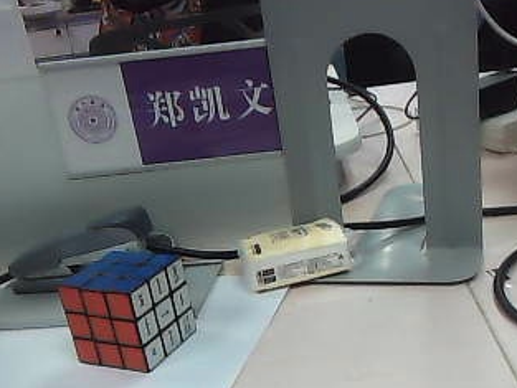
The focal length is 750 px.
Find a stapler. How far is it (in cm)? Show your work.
Pixel: (38, 269)
Edges: (14, 284), (149, 218)
Size in the image = √((149 − 14)² + (284 − 218)²) = 150 px
Actual size ≈ 12.4 cm
Depth = focal length × actual size / size in the image = 750 × 12.4 / 150 = 62.0 cm
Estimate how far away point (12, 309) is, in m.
0.59
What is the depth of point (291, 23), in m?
0.54
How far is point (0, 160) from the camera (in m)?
0.60
